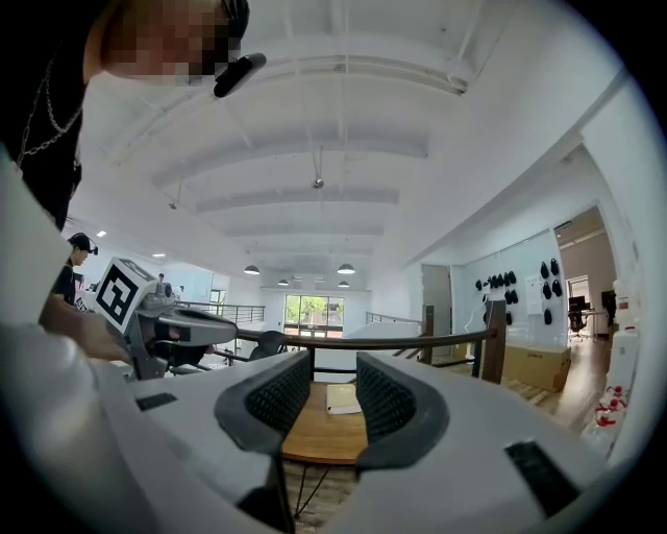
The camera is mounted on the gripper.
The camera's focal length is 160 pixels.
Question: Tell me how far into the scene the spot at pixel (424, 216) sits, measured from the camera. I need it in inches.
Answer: That's 87.9 in.

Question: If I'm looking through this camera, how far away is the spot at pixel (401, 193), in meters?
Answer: It's roughly 3.103 m from the lens.

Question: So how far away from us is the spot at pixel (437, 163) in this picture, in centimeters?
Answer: The spot at pixel (437, 163) sits about 171.4 cm away.

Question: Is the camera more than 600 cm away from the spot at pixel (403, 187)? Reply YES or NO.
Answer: NO

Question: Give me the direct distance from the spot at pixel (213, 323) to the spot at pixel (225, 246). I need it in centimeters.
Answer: It comes to 606.9 cm.

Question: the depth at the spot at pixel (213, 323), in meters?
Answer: Maybe 0.174 m.

